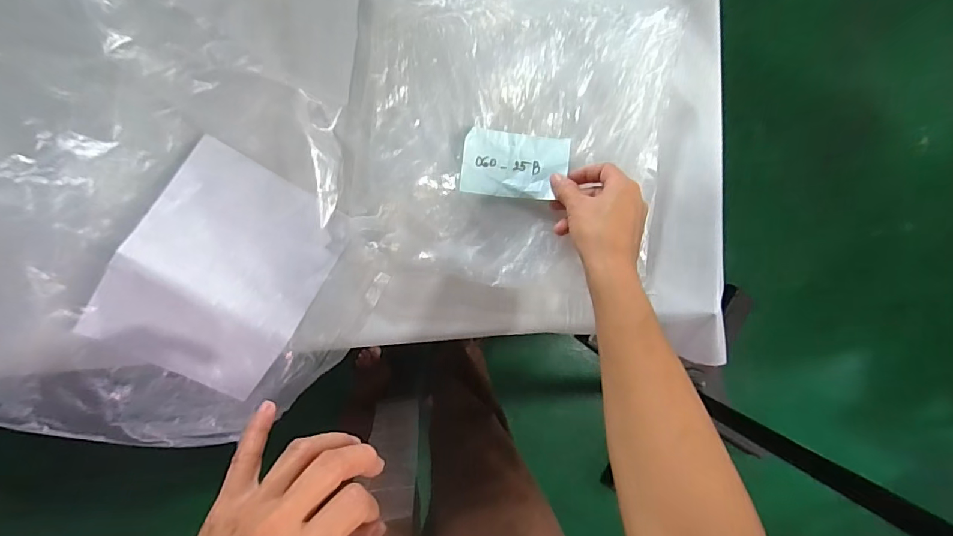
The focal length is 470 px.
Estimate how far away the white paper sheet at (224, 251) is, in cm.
41.0
